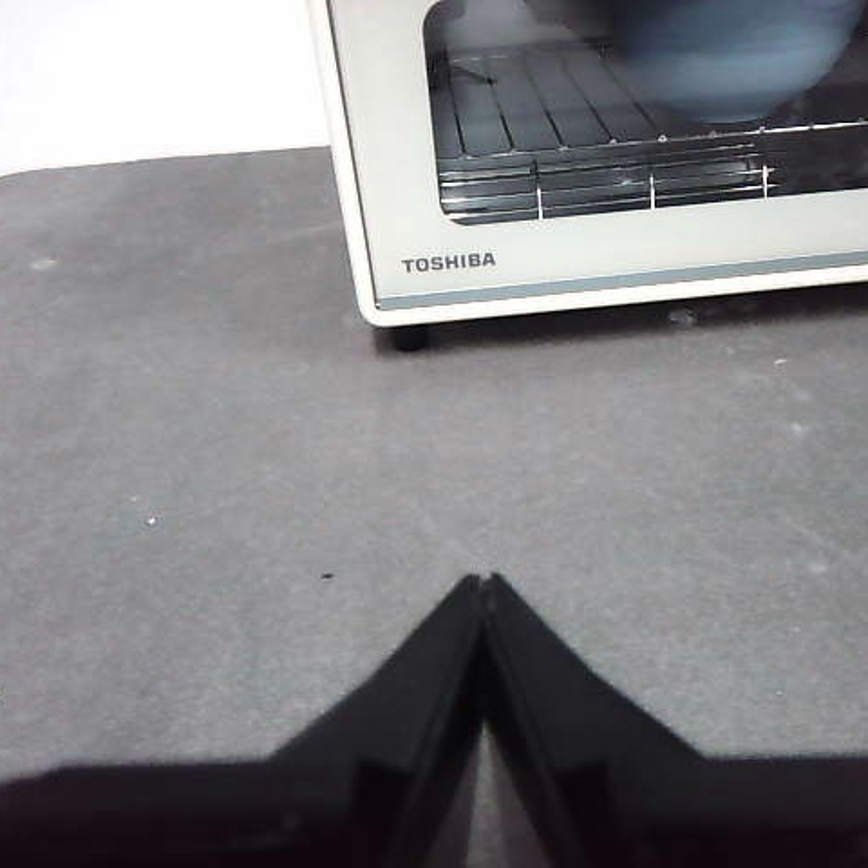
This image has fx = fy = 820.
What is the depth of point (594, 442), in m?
0.341
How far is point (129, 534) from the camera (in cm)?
31.3
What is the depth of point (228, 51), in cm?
65.8
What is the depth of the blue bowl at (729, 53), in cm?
33.1
